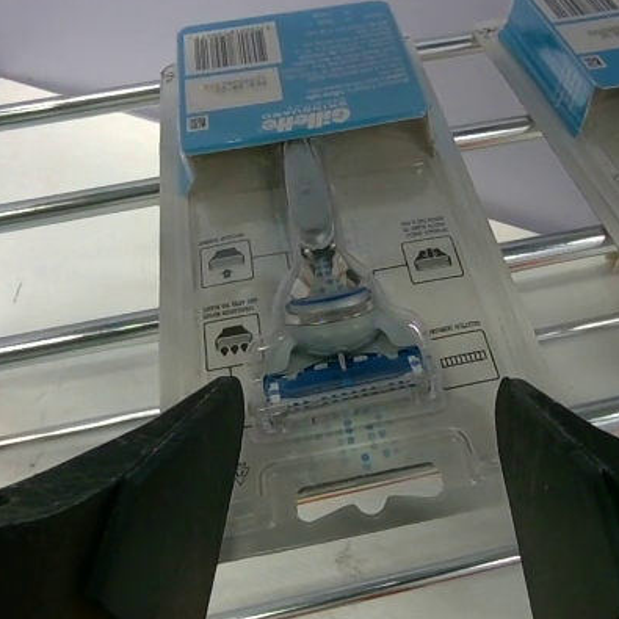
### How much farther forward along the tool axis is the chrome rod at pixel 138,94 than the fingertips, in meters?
0.142 meters or so.

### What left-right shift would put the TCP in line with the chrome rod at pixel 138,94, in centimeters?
About 9.0 centimeters to the left, I think.

